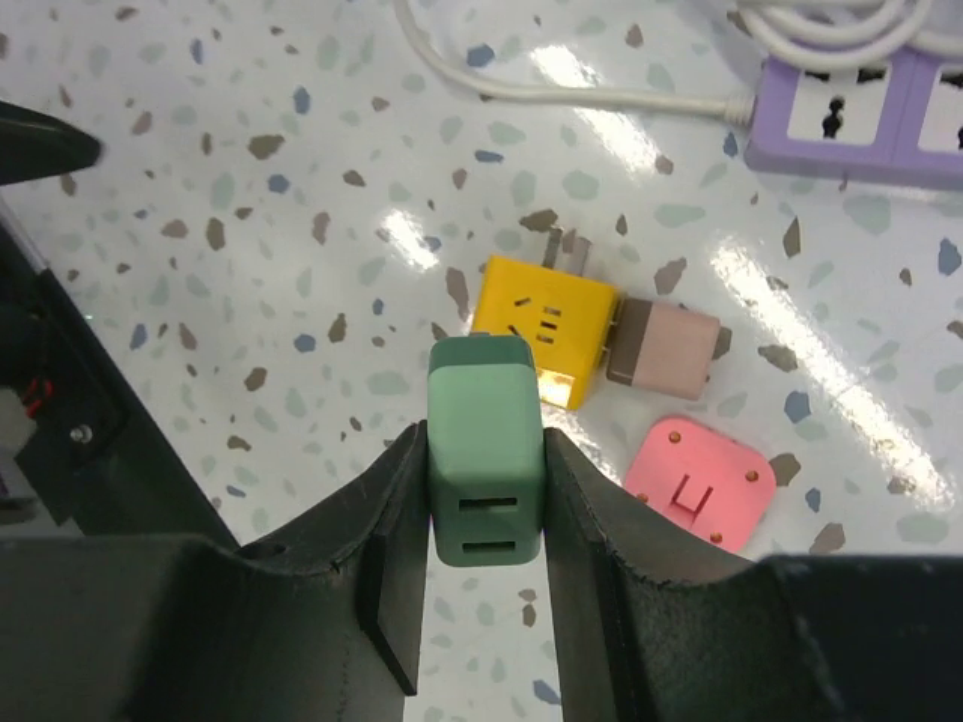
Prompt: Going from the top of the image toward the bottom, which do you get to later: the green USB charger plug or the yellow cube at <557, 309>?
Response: the green USB charger plug

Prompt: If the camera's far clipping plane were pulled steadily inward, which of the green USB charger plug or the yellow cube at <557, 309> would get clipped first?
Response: the yellow cube

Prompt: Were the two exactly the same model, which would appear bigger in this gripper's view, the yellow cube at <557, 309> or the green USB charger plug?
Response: the green USB charger plug

